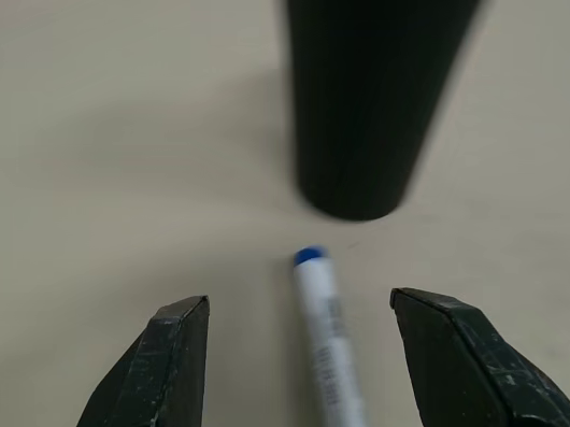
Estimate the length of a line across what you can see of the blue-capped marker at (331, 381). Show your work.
True size ≈ 1.3 cm
Edges: (318, 384), (355, 377)
Apparent size = √((355 − 318)² + (384 − 377)²) = 38 px
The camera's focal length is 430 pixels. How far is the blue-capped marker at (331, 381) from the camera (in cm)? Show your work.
Depth = focal length × true size / apparent size = 430 × 1.3 / 38 = 14.7 cm
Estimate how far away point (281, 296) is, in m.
0.178
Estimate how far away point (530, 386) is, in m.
0.064
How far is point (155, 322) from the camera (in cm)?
7.8
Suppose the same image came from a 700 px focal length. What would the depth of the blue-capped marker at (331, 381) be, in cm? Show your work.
Depth = focal length × true size / apparent size = 700 × 1.3 / 38 = 23.9 cm
